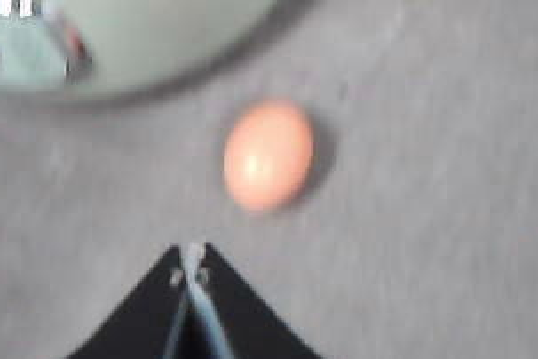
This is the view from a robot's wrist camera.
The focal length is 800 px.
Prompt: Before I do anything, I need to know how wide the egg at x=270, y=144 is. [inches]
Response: 1.7

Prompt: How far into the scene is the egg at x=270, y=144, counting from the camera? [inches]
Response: 15.5

